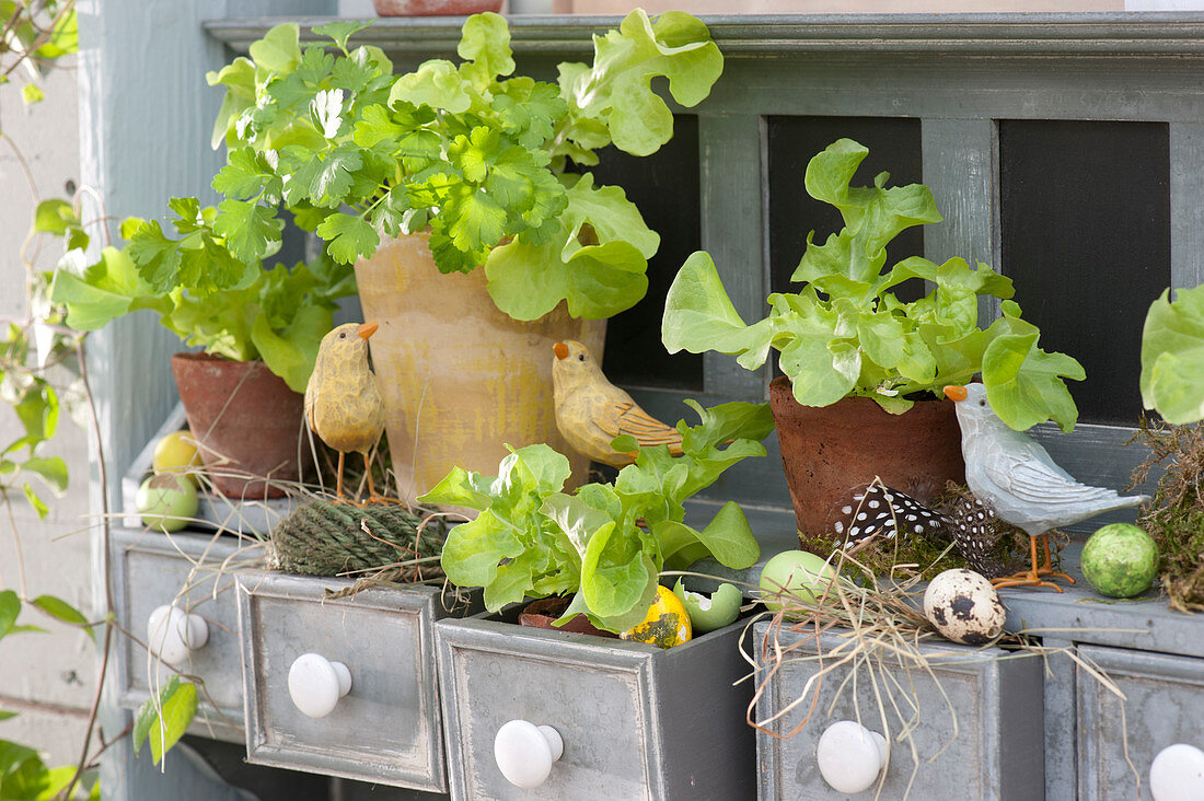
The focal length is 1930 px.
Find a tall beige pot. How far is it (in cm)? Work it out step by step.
Pixel: (459, 367)
Endpoints: (380, 248), (575, 479)
Apparent size = √((575 − 380)² + (479 − 248)²) = 302 px
True size ≈ 15.7 cm
Distance from the camera = focal length × true size ÷ apparent size = 1930 × 15.7 ÷ 302 = 100.3 cm
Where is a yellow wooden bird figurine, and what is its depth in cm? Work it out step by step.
Pixel: (346, 397)
Endpoints: (340, 325), (357, 499)
Apparent size = √((357 − 340)² + (499 − 325)²) = 175 px
True size ≈ 9.0 cm
Distance from the camera = focal length × true size ÷ apparent size = 1930 × 9.0 ÷ 175 = 99.3 cm
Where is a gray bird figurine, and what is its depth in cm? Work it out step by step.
Pixel: (1022, 480)
Endpoints: (946, 386), (1073, 582)
Apparent size = √((1073 − 946)² + (582 − 386)²) = 234 px
True size ≈ 10.4 cm
Distance from the camera = focal length × true size ÷ apparent size = 1930 × 10.4 ÷ 234 = 85.8 cm
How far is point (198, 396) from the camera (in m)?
1.080
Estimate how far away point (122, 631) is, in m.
1.080
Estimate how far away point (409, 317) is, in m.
0.998
